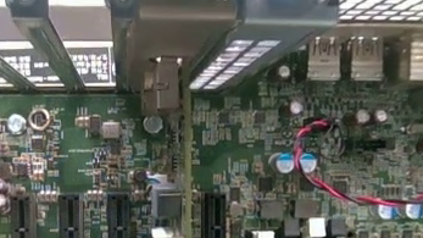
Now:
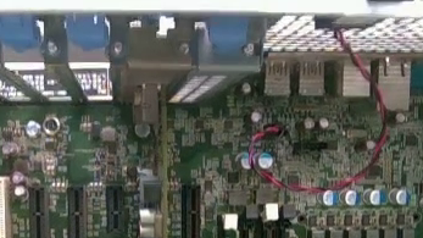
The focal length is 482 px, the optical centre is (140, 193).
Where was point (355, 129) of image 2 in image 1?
[417, 124]
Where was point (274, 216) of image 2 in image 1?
[320, 233]
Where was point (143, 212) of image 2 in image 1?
[156, 232]
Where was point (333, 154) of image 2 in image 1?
[389, 155]
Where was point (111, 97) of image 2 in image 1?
[114, 83]
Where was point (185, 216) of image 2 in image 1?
[207, 232]
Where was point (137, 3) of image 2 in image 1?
out of view
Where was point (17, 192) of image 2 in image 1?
out of view
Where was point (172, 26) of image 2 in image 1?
out of view
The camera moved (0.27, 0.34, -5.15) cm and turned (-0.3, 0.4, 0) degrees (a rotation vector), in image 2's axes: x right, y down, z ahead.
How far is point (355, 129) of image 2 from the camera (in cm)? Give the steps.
In image 1: (417, 124)
Lens distortion: small
With the camera's turn undone = (417, 124) rotated by (0.3, -0.4, 0) degrees = (413, 122)
Parallax in x = 413 − 355 = 58 px
Pixels from centre = 413 − 140 = 273 px
Depth = (focal length × move right − pixels from centre × move ahead) / parallax = (482 × 0.27 − 273 × (-5.15)) / 58 = (130.14 − (-1405.95)) / 58 = 1536.09 / 58 = 26.5 cm
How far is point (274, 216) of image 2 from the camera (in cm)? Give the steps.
In image 1: (320, 233)
Lens distortion: small
With the camera's turn undone = (320, 233) rotated by (0.3, -0.4, 0) degrees = (316, 230)
Parallax in x = 316 − 274 = 42 px
Pixels from centre = 316 − 140 = 176 px
Depth = (focal length × move right − pixels from centre × move ahead) / parallax = (482 × 0.27 − 176 × (-5.15)) / 42 = (130.14 − (-906.4)) / 42 = 1036.54 / 42 = 24.7 cm
